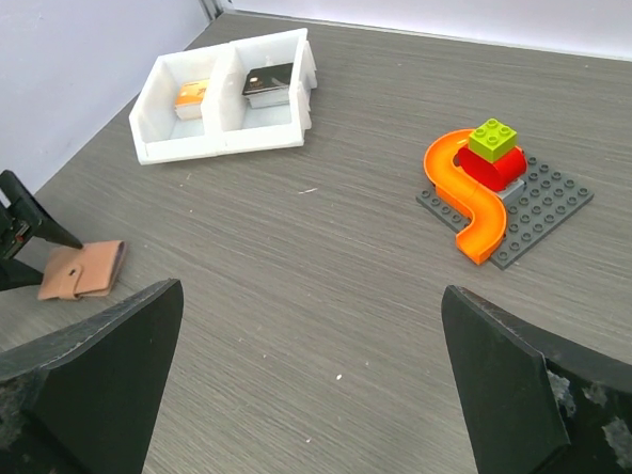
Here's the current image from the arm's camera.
(1) As seen in the photo, which lies farther from the camera: the card holder at column 83, row 270 or the spot at pixel column 620, row 341?
Solution: The card holder at column 83, row 270 is deeper.
(2) If you measured from the camera, would the spot at pixel column 177, row 358 or the spot at pixel column 574, row 348 be closer?
Solution: The spot at pixel column 574, row 348 is nearer.
(3) Could you estimate how far the spot at pixel column 399, row 241 is from the camera? (in mm)
Solution: About 501 mm.
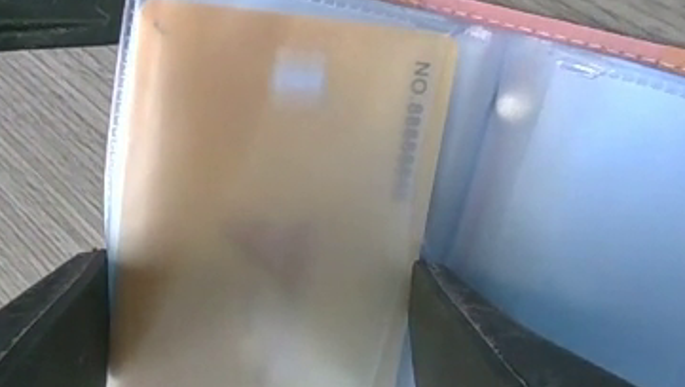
(4) As seen in the photo, which lies farther from the camera: the spot at pixel column 63, row 380 or the spot at pixel column 410, row 363?
Solution: The spot at pixel column 410, row 363 is deeper.
(5) Could you estimate how far the gold credit card at column 279, row 183 is from the camera? (in mm)
Solution: About 135 mm.
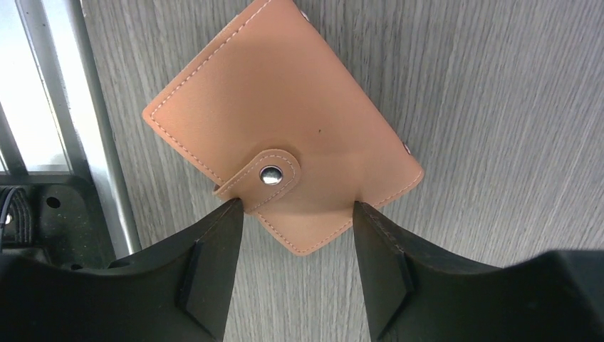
(6) Could you estimate how far the table at column 498, row 107 is from the camera? (in mm)
Solution: About 148 mm.
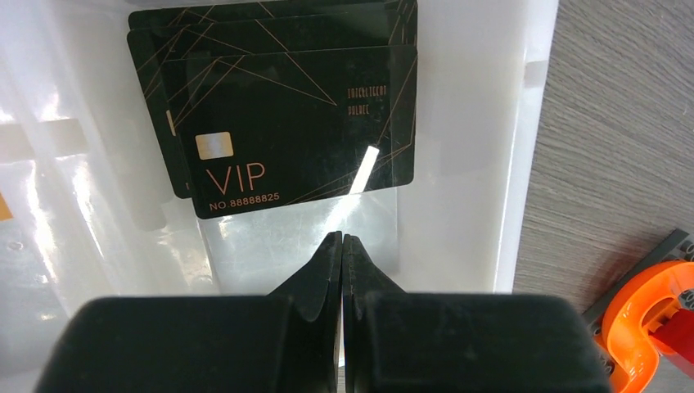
(7) Could you estimate how far the white tray at column 459, row 164 is from the camera? (in mm)
Solution: About 126 mm.
